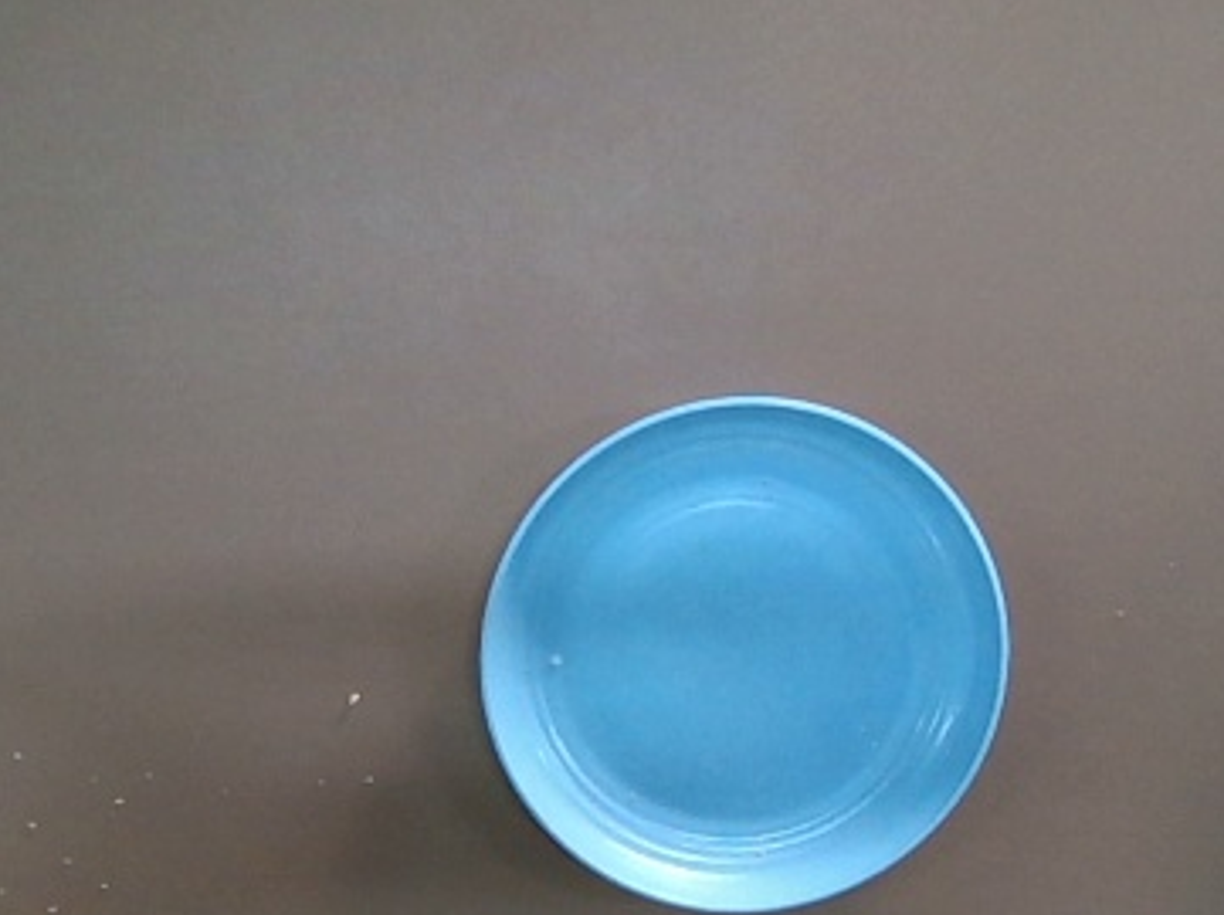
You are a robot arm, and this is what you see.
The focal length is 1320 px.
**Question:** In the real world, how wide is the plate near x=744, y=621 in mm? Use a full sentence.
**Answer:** The plate near x=744, y=621 measures 198 millimetres across.

